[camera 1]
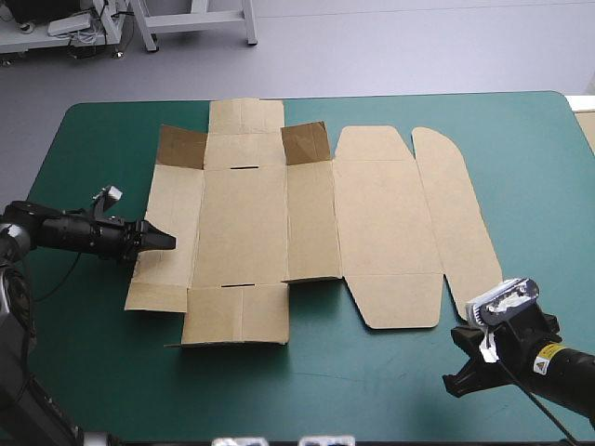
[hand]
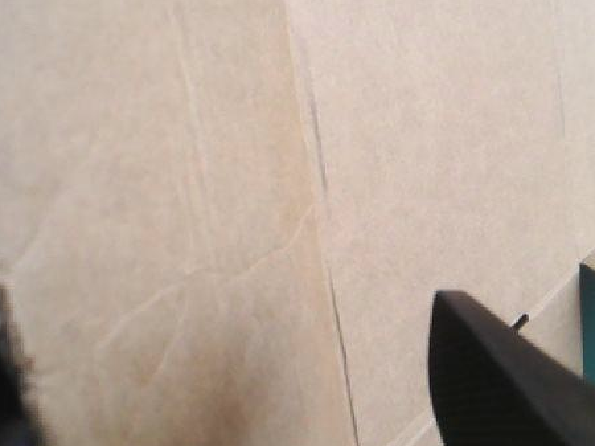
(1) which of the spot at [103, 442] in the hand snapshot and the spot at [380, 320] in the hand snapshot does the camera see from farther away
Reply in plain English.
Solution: Farther: the spot at [380, 320] in the hand snapshot
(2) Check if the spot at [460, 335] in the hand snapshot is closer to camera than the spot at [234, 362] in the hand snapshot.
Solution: Yes.
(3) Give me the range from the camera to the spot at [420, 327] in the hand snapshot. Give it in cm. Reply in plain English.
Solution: It's about 21 centimeters away.
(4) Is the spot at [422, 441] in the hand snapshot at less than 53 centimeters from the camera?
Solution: Yes.
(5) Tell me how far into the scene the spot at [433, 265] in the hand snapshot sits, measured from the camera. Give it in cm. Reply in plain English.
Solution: Estimated at 22 centimeters.
